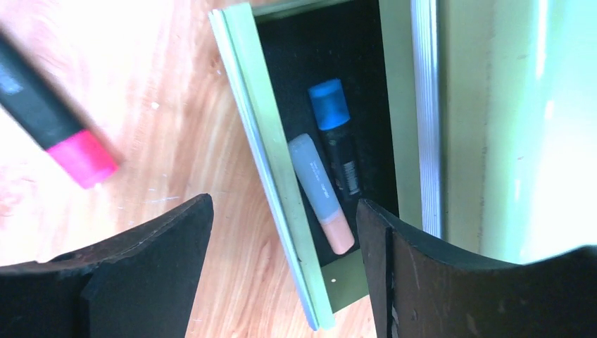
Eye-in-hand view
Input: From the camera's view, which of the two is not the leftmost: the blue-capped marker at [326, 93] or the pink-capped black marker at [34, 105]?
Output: the blue-capped marker
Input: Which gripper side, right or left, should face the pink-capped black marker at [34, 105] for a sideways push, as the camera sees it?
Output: left
